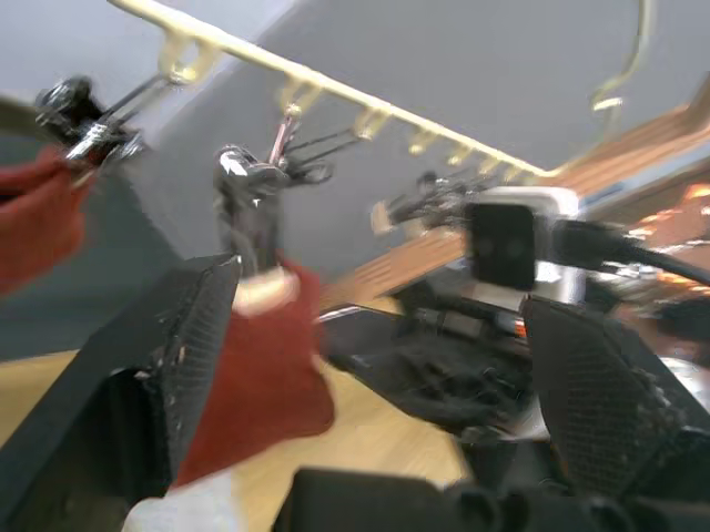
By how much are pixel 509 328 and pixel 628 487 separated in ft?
0.38

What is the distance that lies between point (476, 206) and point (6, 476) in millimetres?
177

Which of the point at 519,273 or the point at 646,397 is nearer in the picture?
the point at 646,397

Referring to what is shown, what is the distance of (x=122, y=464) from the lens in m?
0.06

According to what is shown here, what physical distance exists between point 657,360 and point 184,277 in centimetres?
8.2

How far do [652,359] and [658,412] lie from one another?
0.01m

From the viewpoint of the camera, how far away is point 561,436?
8.2 cm

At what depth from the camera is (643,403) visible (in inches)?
2.51

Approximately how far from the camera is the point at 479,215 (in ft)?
0.62

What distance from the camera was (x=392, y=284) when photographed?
2.060 feet

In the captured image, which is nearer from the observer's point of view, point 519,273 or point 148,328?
point 148,328

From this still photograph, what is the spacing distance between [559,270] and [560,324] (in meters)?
0.09

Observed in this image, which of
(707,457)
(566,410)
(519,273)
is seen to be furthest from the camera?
(519,273)

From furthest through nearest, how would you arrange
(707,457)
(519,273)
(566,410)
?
(519,273), (566,410), (707,457)

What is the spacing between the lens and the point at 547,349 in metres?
0.09

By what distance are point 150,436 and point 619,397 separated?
73 millimetres

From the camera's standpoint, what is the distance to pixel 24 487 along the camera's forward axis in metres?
0.04

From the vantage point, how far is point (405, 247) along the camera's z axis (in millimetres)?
602

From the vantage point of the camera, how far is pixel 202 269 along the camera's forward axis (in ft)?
0.27

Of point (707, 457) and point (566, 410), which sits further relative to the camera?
point (566, 410)

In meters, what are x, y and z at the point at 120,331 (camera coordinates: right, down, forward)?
(-0.035, 0.010, 0.065)

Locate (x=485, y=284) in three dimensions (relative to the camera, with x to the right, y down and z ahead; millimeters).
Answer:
(57, 8, 191)

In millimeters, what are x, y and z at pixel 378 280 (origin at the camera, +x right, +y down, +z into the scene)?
(35, 22, 636)
